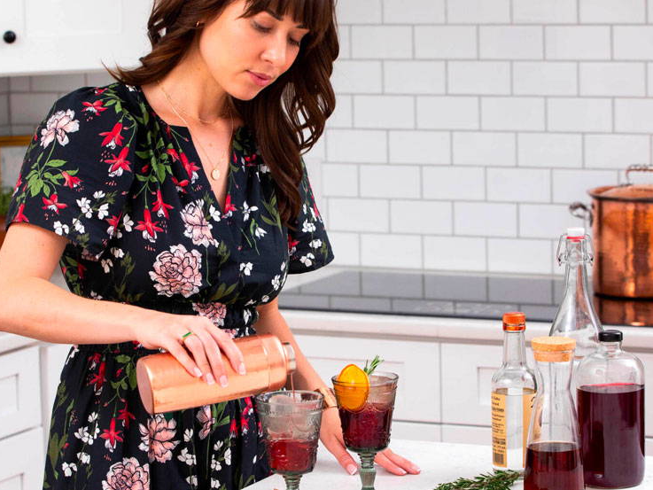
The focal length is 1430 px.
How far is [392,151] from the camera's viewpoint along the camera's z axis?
4009 mm

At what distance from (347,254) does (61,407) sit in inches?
77.0

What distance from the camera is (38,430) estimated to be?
10.8ft

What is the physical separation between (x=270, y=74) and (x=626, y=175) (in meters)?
1.77

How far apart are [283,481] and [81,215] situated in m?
0.46

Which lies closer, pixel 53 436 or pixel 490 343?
pixel 53 436

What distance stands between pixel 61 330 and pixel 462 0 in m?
2.27

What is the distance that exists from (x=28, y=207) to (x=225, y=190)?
1.25ft

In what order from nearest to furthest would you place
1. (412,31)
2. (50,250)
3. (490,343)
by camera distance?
(50,250)
(490,343)
(412,31)

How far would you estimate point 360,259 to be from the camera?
409 centimetres

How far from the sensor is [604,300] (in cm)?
356

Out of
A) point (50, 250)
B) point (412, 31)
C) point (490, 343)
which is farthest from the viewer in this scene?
point (412, 31)

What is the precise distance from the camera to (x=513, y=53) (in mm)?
3851

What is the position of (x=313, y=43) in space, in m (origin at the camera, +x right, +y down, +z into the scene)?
(-0.02, -0.30, 2.14)

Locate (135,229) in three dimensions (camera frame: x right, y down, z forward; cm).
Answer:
(-28, -2, 208)

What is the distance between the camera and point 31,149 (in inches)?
79.3

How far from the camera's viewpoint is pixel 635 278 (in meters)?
3.53

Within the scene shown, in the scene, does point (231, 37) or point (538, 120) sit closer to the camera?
point (231, 37)

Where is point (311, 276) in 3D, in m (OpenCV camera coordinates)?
(-0.04, 0.09, 3.94)

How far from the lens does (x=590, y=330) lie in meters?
2.23

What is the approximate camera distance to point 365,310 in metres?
3.45

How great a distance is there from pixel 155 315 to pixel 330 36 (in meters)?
0.62

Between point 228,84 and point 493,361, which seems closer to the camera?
point 228,84
